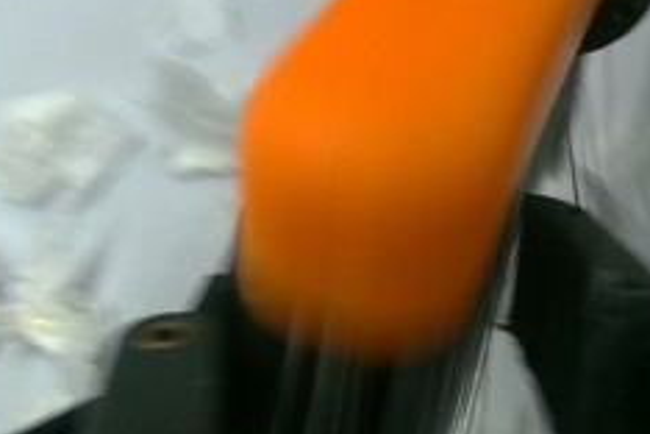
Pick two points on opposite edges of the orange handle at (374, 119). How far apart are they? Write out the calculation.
Physical size ≈ 3.1 cm
Edges: (269, 76), (518, 179)
Size in pixels = √((518 - 269)² + (179 - 76)²) = 269 px
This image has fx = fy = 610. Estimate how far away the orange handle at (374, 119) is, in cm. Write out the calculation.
Depth = focal length × physical size / size in pixels = 610 × 3.1 / 269 = 7.0 cm
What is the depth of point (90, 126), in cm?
24.1
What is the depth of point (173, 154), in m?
0.235
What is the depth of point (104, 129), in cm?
24.3
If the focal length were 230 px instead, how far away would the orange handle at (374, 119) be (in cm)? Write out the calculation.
Depth = focal length × physical size / size in pixels = 230 × 3.1 / 269 = 2.7 cm
